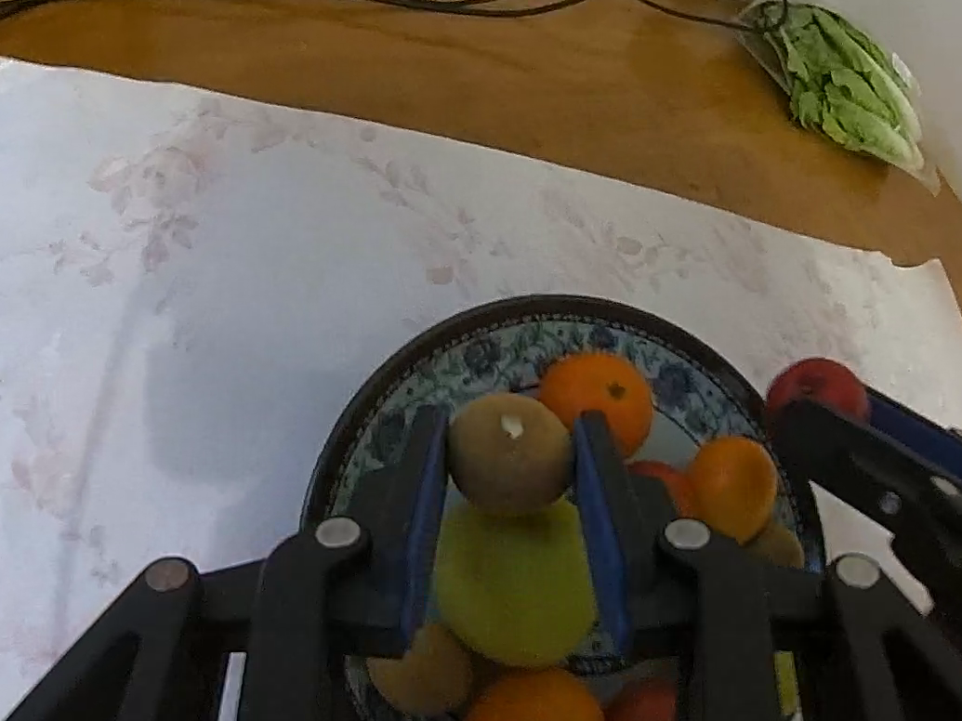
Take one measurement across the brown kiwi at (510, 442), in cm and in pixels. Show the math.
Actual size ≈ 2.5 cm
Opposite edges: (510, 393), (510, 514)
Size in pixels = 514 - 393 = 121 px
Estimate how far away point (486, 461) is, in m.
0.107
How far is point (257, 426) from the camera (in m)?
0.148
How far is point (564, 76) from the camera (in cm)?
31.4
